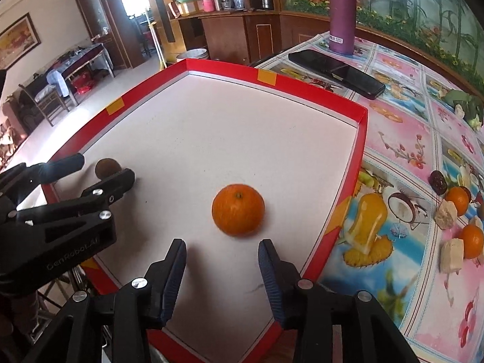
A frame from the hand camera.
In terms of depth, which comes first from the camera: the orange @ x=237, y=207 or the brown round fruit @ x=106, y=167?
orange
